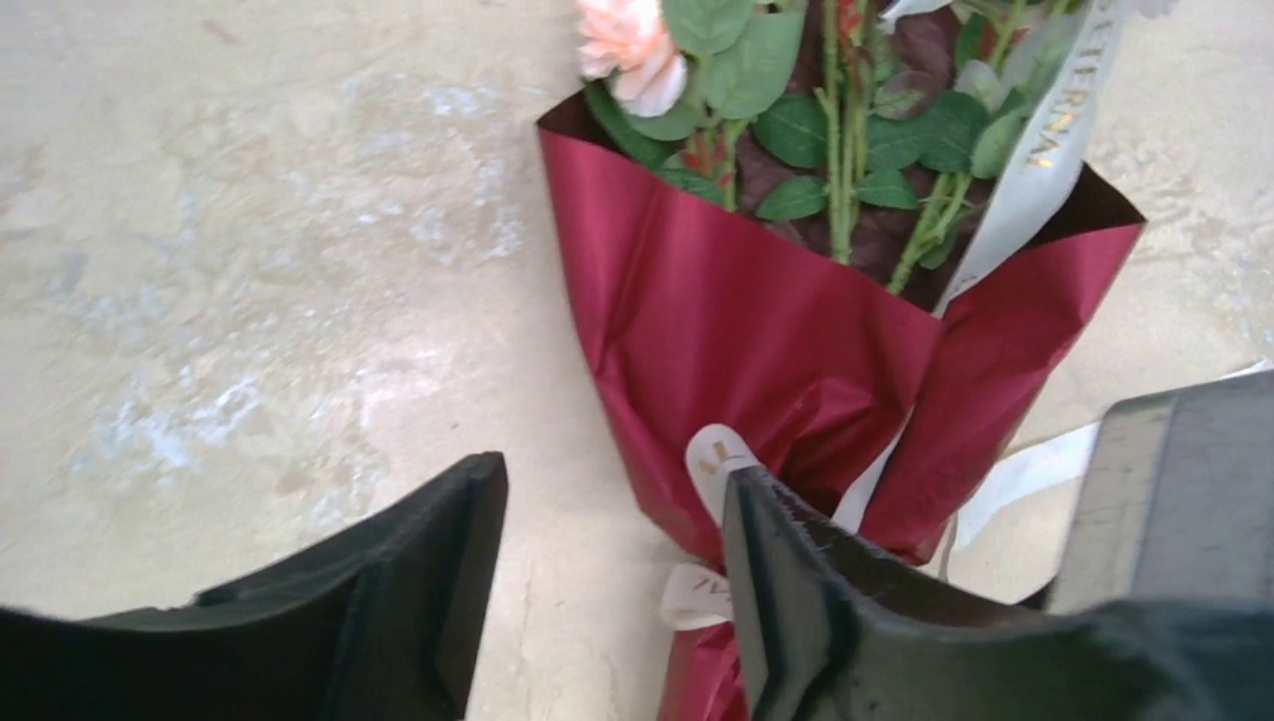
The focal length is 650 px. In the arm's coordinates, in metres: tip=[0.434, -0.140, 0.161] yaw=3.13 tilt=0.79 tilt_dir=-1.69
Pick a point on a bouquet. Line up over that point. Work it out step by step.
Bouquet: at (846, 233)
Where the gripper would land: (591, 399)
Offset right in the picture ~ 0.107 m
Offset up in the picture ~ 0.073 m
Picture right, in the arm's axes = (cos(yaw), sin(yaw)) = (cos(3.13), sin(3.13)) = (-1.000, 0.012)
Picture up, in the arm's axes = (-sin(yaw), cos(yaw)) = (-0.012, -1.000)
Move = offset right * picture right + offset up * picture up = 0.107 * (-1.000, 0.012) + 0.073 * (-0.012, -1.000) = (-0.108, -0.072) m
Goal = tip + move = (0.434, -0.140) + (-0.108, -0.072) = (0.326, -0.212) m
Length of the move = sqrt((-0.108)**2 + (-0.072)**2) = 0.130 m
Lined up to begin with (within 0.02 m)? 0.130 >= 0.02, so no
